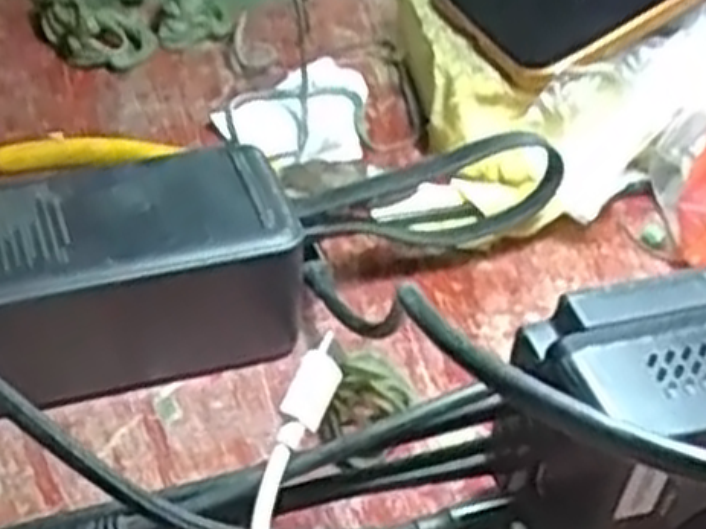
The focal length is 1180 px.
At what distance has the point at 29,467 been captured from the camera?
1.127ft

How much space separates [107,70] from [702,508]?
0.33m

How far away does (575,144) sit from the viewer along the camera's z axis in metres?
0.43

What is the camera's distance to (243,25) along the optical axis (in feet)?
1.78

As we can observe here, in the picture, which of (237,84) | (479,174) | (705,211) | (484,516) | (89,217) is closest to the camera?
(484,516)

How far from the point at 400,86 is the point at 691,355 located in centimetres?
25.7

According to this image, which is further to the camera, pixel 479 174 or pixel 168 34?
pixel 168 34

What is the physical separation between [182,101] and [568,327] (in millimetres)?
259

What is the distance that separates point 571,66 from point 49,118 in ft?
0.72

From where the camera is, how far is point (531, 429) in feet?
1.04

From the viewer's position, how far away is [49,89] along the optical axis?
20.19 inches

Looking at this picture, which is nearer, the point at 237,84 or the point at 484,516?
the point at 484,516

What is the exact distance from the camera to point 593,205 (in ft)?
1.44

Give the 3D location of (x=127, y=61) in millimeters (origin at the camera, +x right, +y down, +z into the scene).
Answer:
(-101, -91, 527)

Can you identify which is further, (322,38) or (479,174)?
(322,38)

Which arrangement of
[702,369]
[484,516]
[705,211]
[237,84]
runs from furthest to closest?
[237,84]
[705,211]
[484,516]
[702,369]

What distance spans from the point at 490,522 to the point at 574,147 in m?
0.17

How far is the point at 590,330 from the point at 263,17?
30.5 cm

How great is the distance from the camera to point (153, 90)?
0.51 metres

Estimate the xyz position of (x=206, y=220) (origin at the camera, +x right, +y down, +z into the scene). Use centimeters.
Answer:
(-4.5, -1.3, 35.9)

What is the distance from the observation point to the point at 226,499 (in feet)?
0.95

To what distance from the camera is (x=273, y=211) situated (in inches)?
14.31

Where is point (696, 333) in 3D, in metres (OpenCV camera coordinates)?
(0.083, 0.017, 0.292)
